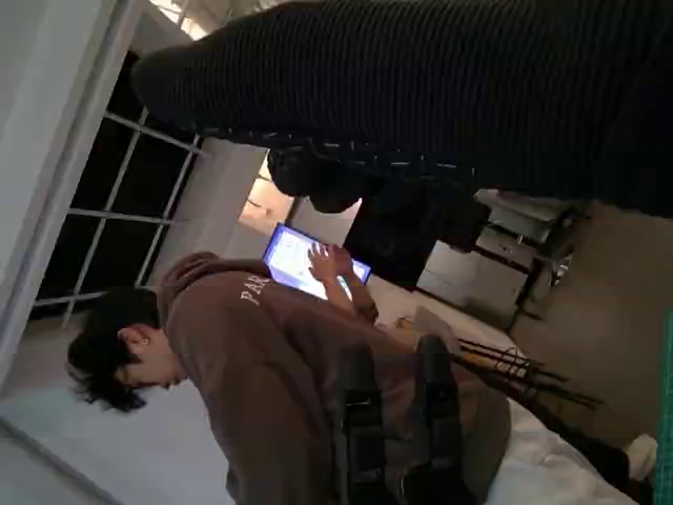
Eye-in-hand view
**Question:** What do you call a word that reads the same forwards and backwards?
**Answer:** A palindrome

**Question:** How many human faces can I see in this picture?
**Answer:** One

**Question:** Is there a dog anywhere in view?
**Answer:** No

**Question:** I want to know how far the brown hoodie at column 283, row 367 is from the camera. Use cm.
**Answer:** about 51.4 centimetres

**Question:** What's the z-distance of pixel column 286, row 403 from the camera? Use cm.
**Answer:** about 48.3 centimetres

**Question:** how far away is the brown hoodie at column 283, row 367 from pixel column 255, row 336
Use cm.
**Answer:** about 5.4 centimetres

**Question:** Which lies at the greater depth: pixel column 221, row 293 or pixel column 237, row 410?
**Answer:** pixel column 221, row 293

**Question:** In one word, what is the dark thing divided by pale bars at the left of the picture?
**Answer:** Window

